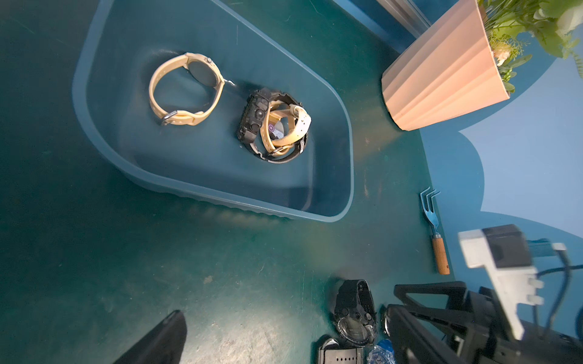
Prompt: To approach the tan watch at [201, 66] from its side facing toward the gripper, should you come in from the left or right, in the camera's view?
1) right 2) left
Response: 1) right

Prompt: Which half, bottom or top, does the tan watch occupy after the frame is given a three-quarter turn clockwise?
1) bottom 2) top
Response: 1) bottom

